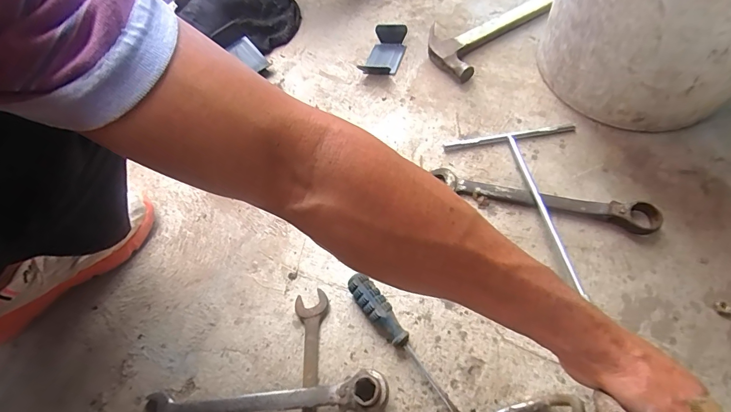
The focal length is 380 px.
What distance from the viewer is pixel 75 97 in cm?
18.6

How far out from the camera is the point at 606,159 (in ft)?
1.740

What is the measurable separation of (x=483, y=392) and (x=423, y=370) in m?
0.067

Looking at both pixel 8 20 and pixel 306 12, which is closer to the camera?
pixel 8 20

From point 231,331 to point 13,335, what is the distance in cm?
30.6

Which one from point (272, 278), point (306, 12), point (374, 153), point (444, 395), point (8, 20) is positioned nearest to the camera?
point (8, 20)

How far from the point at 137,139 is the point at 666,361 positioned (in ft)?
1.206

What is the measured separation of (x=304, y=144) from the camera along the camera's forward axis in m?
0.243

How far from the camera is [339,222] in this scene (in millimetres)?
256

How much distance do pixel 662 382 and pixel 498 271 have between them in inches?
5.17

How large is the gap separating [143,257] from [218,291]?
138mm

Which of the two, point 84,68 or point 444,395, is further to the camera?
point 444,395

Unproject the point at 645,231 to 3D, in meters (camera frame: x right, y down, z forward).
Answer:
(0.339, 0.030, 0.465)

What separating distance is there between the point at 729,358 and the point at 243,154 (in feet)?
1.780

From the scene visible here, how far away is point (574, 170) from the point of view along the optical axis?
0.526 meters

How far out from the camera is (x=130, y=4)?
0.195 metres

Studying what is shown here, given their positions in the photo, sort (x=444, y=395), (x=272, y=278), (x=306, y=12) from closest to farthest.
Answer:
(x=444, y=395)
(x=272, y=278)
(x=306, y=12)

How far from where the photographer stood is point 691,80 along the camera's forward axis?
454mm

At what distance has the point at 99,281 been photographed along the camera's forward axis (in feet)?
1.748

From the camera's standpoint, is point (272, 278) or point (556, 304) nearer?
point (556, 304)

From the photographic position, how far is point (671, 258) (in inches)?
18.34

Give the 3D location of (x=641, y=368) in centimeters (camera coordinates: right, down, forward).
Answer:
(18.8, 11.1, 26.2)

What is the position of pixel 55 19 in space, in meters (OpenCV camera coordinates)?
(-0.142, -0.085, 0.176)
